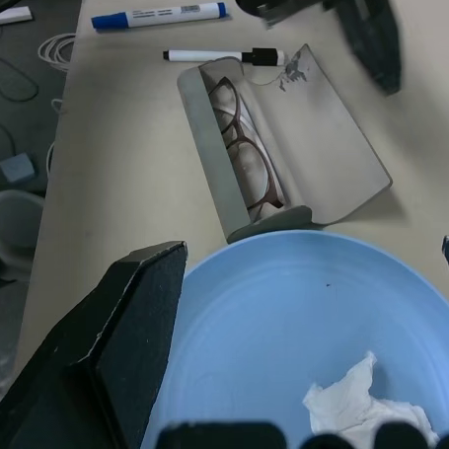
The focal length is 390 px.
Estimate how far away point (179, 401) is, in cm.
19.0
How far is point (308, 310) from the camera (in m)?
0.22
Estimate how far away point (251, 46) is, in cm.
35.5
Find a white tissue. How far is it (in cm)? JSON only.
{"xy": [341, 409], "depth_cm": 17.6}
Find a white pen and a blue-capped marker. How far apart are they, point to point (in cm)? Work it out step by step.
White pen: at (261, 56), depth ~ 34.0 cm
Blue-capped marker: at (133, 19), depth ~ 35.4 cm
Gap in the image plane ~ 12.4 cm
Depth gap = 35.4 - 34.0 = 1.4 cm
Straight-line distance = sqrt(gap in the image plane**2 + depth gap**2) = sqrt(12.4**2 + 1.4**2) = 12.5 cm
